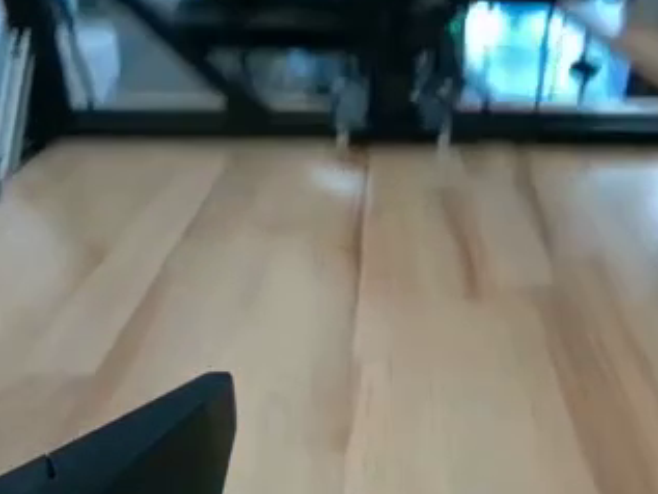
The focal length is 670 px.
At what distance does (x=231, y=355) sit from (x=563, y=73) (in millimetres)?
523

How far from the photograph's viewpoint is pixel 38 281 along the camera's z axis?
495 millimetres

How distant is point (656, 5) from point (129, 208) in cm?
46.4

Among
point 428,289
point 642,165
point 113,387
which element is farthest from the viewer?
point 642,165

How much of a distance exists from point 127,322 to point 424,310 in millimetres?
190

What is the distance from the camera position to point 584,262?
19.22 inches

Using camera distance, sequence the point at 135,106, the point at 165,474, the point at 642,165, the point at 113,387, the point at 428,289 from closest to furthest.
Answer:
the point at 165,474 → the point at 113,387 → the point at 428,289 → the point at 642,165 → the point at 135,106

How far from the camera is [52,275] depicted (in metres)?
0.500

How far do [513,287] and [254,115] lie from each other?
0.393 meters

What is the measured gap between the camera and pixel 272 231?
0.552m

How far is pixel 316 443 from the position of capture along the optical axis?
0.336 m

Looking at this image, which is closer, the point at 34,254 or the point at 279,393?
the point at 279,393

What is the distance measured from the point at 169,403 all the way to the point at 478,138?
0.690m

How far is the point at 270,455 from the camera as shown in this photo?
33.0 cm

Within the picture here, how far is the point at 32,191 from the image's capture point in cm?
64.0

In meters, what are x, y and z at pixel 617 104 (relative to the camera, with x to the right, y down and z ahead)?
(0.336, -0.166, 0.757)

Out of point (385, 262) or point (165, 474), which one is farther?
point (385, 262)

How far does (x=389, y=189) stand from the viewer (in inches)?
24.61

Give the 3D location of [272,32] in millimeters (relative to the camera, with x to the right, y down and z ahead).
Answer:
(-55, -218, 706)

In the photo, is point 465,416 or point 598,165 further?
point 598,165

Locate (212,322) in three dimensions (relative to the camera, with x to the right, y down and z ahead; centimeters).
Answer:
(-7.2, 4.9, 43.7)

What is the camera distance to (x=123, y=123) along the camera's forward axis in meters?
0.768

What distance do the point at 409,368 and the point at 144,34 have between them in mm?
493
